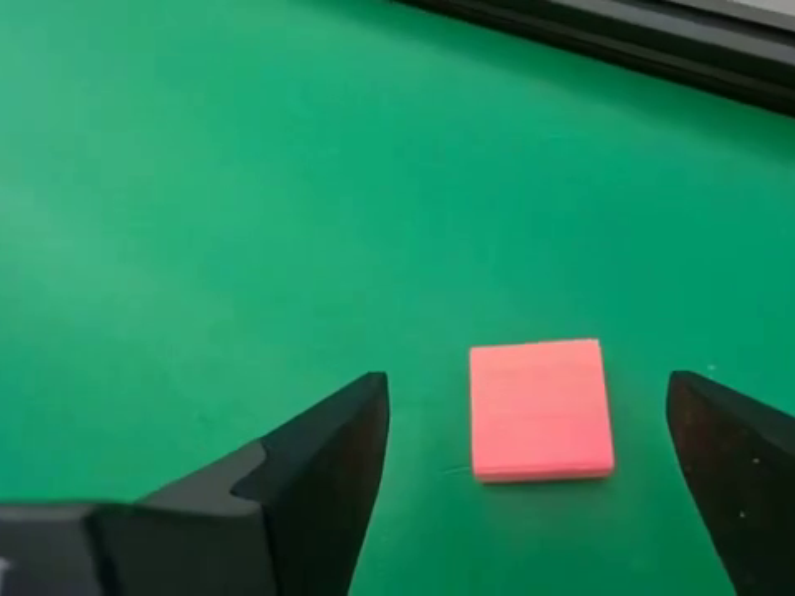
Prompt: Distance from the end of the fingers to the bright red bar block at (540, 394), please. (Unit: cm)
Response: 2.0 cm

